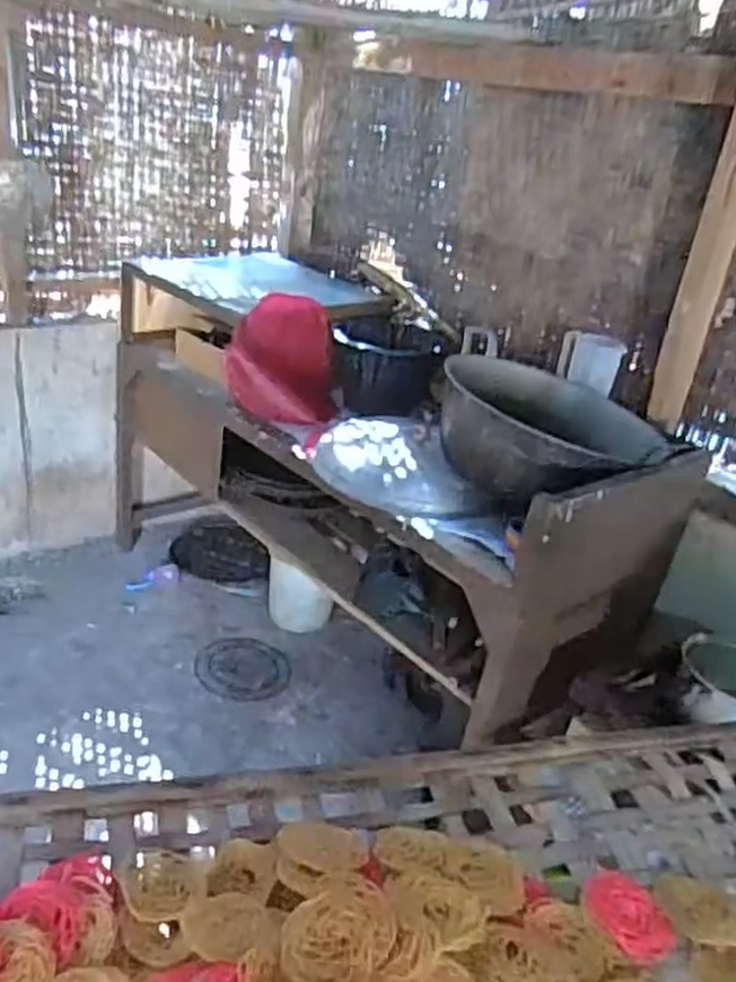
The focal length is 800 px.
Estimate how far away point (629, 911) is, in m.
0.650
